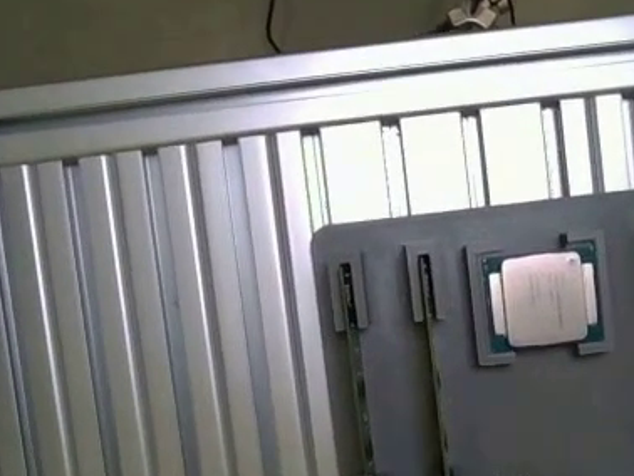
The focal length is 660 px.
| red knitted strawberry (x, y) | not found |
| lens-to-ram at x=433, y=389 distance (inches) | 12.2 |
